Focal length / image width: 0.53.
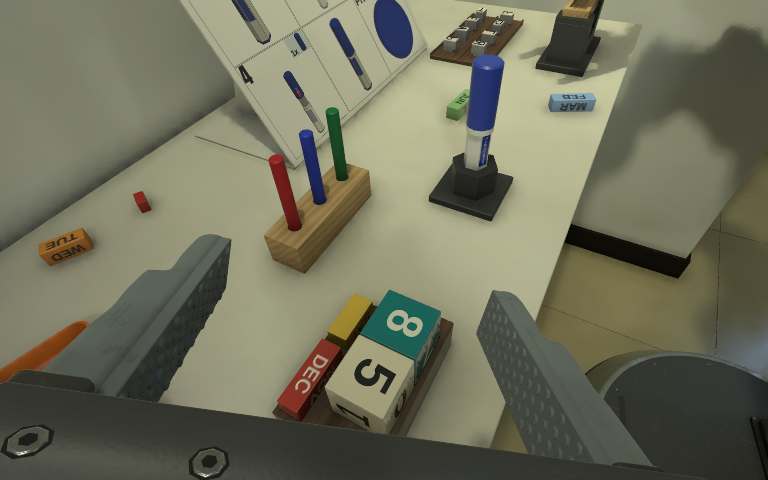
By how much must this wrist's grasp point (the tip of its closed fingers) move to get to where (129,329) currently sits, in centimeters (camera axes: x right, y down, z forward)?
(-4.5, 0.1, -6.3)

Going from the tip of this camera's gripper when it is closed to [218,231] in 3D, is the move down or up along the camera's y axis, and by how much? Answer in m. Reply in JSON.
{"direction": "up", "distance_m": 0.028}

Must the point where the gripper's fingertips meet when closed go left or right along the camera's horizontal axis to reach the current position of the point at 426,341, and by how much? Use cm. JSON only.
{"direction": "right", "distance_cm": 3.9}

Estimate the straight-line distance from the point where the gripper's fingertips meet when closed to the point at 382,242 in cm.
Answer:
31.9

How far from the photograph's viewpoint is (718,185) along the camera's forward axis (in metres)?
1.122

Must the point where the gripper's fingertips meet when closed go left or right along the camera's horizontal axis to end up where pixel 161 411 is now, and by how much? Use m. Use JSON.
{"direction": "left", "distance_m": 0.023}

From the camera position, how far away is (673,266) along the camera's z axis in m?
1.338

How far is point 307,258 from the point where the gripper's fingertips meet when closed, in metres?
0.295

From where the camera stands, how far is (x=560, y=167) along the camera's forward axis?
0.546 m

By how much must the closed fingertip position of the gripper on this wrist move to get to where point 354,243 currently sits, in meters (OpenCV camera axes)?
(-0.025, -0.014, 0.320)

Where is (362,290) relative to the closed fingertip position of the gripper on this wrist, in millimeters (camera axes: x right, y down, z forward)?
(-14, 34, 275)

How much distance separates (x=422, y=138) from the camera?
0.606 metres

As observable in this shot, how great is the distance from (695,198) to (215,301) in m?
1.397

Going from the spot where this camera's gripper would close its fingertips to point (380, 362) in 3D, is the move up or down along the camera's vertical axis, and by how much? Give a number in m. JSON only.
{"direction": "down", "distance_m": 0.067}

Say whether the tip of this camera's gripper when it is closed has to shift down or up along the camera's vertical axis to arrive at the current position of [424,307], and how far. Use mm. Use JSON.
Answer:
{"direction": "down", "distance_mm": 33}

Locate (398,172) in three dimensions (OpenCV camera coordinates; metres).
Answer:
(0.019, -0.089, 0.555)

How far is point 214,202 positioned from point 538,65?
578mm

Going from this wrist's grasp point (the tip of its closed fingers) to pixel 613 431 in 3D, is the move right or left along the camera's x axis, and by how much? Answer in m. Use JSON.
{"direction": "right", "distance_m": 0.060}

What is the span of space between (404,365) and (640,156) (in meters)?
1.174

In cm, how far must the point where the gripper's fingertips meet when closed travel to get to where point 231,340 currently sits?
28.8
